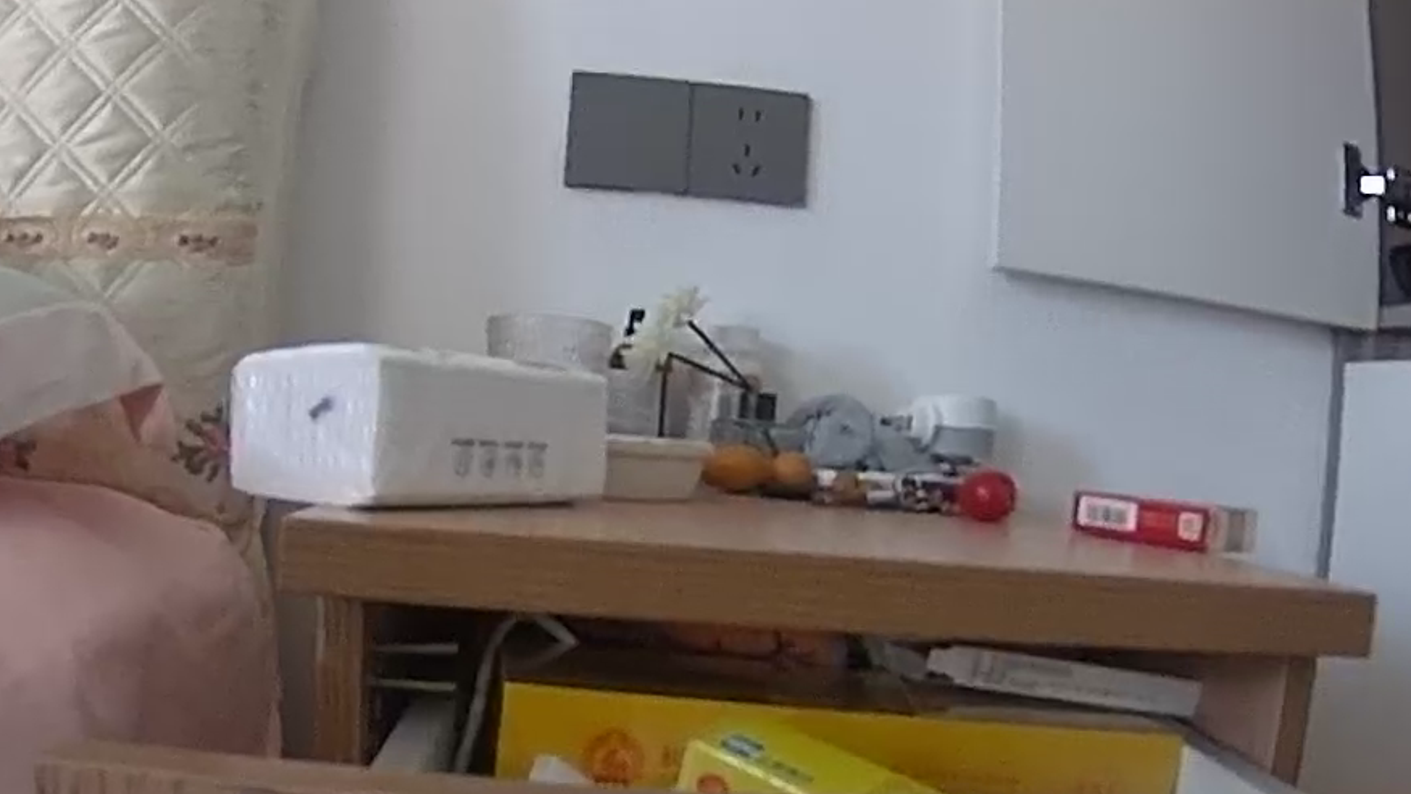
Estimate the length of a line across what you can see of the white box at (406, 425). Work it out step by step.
Physical size: about 15.5 cm
Opposite edges: (231, 425), (603, 425)
Size in pixels = 603 - 231 = 372 px
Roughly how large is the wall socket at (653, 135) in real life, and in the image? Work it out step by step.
Physical size: about 17.1 cm
Opposite edges: (569, 128), (808, 149)
Size in pixels = sqrt((808 - 569)^2 + (149 - 128)^2) = 240 px
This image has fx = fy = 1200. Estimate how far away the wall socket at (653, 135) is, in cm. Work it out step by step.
Depth = focal length * physical size / size in pixels = 1200 * 17.1 / 240 = 85.5 cm
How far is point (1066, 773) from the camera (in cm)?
43.4
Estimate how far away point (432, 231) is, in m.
0.802
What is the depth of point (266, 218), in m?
0.702
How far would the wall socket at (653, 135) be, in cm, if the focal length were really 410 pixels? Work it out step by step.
Depth = focal length * physical size / size in pixels = 410 * 17.1 / 240 = 29.2 cm
